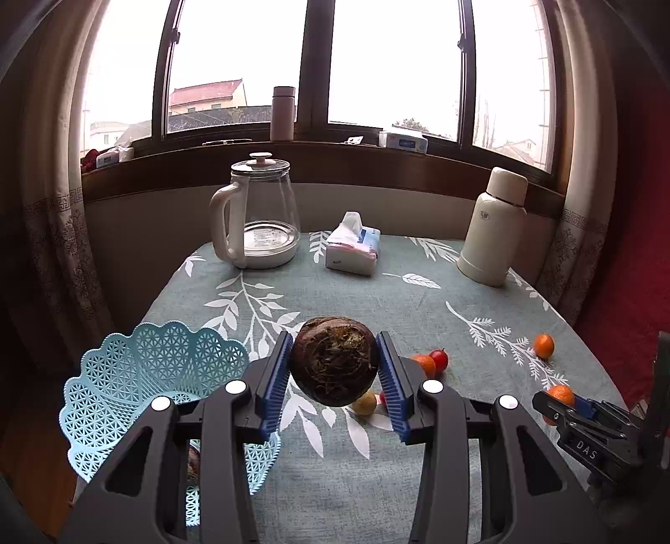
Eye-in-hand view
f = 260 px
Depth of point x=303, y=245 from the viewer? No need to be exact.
22 inches
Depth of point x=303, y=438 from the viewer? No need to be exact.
8 inches
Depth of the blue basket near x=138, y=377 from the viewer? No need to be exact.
8 inches
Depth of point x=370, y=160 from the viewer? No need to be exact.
26 inches
